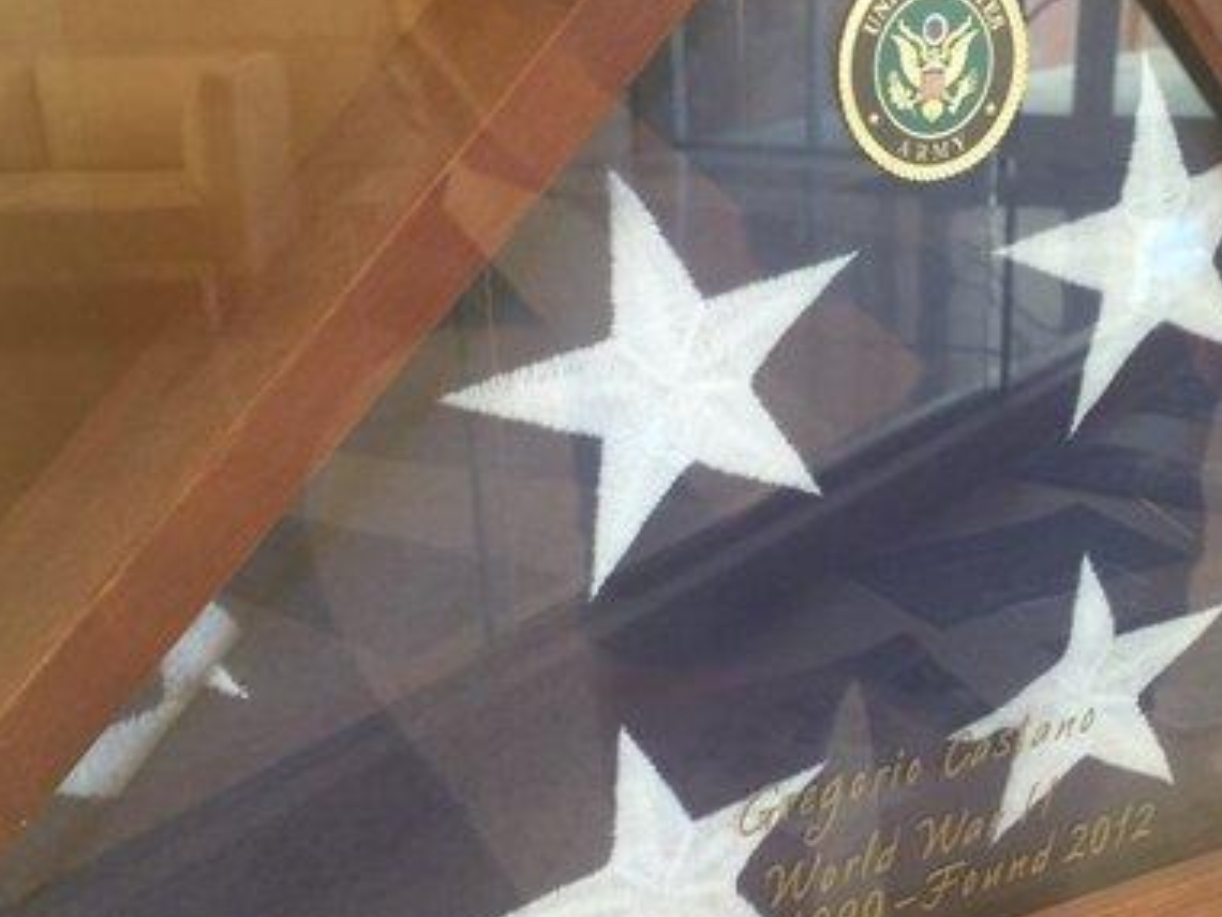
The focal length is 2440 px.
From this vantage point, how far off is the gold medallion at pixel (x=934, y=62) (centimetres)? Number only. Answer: 52.7
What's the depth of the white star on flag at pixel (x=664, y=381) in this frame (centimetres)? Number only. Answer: 52.5
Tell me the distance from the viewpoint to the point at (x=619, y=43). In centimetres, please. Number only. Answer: 49.4
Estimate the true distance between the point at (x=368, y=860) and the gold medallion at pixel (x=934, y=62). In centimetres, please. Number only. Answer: 21.1
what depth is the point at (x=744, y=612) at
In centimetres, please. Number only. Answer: 55.4
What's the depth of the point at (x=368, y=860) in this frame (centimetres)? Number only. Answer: 53.0
